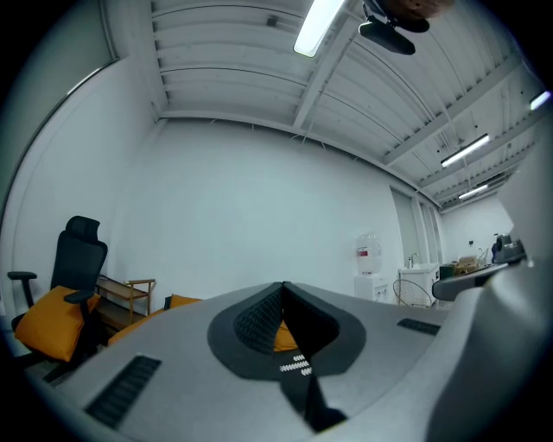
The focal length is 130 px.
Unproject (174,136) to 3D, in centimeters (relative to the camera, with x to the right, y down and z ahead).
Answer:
(-130.4, -105.6, 122.8)

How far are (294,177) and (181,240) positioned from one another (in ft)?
4.409

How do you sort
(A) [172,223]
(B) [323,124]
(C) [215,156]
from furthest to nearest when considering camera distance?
(B) [323,124], (C) [215,156], (A) [172,223]

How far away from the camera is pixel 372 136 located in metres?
1.612

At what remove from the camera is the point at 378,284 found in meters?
1.060

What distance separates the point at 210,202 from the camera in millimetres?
1158

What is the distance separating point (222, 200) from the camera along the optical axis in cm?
119.3

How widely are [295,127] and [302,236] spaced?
1.397 m

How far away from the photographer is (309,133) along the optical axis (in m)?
1.565

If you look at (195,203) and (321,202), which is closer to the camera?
(195,203)

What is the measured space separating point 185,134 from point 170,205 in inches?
39.06

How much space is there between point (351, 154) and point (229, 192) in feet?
6.979

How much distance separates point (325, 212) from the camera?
1477 mm

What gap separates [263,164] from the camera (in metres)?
1.438

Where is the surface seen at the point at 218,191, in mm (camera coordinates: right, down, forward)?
(-591, -285, 1206)

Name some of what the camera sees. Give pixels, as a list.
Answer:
- office chair (73,258)

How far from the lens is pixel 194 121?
1.366 metres

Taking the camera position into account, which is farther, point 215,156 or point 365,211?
point 365,211
